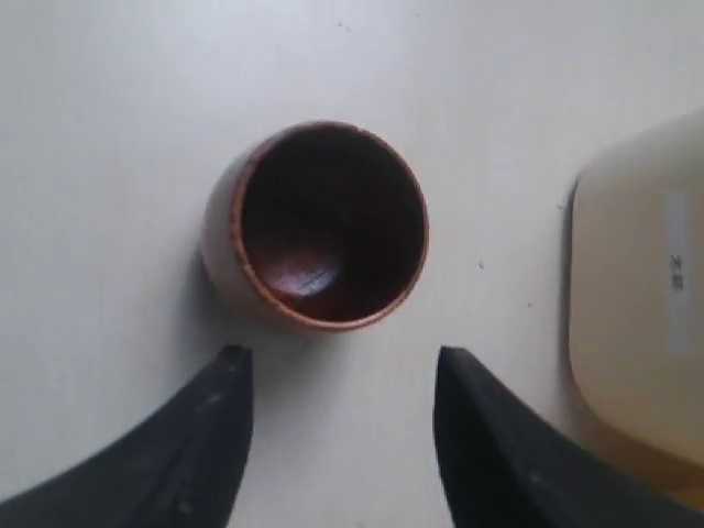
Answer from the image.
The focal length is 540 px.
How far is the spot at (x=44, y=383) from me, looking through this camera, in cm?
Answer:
The spot at (x=44, y=383) sits about 20.4cm away.
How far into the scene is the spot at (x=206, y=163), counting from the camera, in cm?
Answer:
23.3cm.
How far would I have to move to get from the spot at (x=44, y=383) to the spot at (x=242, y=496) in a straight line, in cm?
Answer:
Best guess: 8.9cm.
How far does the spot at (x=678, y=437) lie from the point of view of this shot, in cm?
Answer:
That's 22.3cm.
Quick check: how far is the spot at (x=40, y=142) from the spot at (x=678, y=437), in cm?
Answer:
Best guess: 28.0cm.
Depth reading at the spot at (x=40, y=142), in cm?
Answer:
About 21.2cm from the camera.
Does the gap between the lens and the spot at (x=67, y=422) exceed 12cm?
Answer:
Yes
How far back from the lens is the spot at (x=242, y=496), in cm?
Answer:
Looks like 22.4cm.
